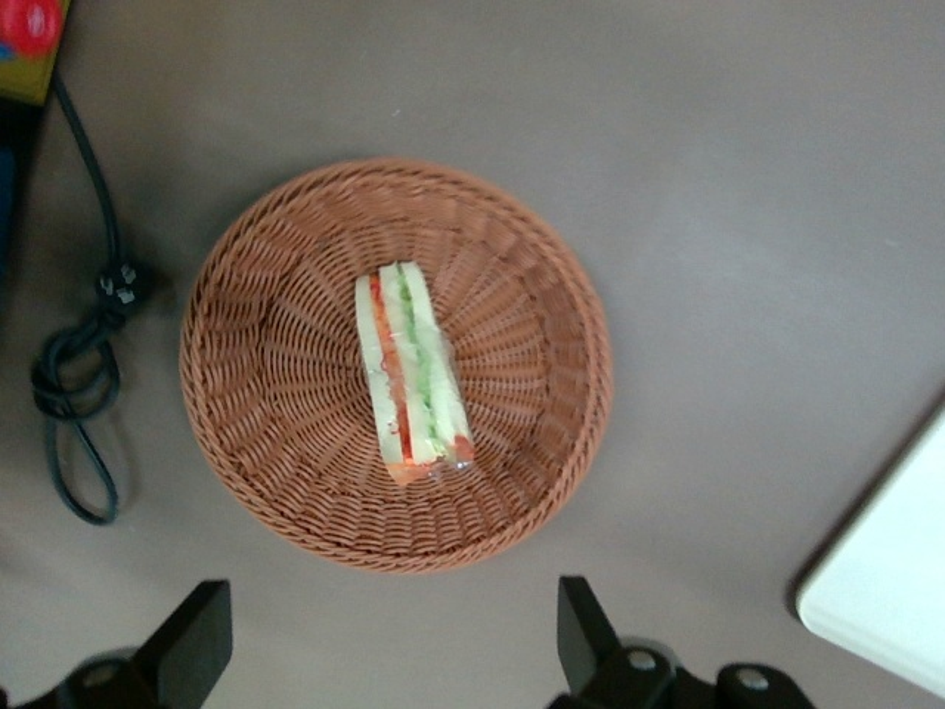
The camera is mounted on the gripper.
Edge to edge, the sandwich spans 2.3 in.
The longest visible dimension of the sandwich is 5.7 in.
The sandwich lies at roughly 14.9 in from the camera.
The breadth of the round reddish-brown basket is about 11.7 in.
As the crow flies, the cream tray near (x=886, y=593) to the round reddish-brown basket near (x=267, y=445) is 20.9 in.
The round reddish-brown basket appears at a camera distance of 16.7 in.
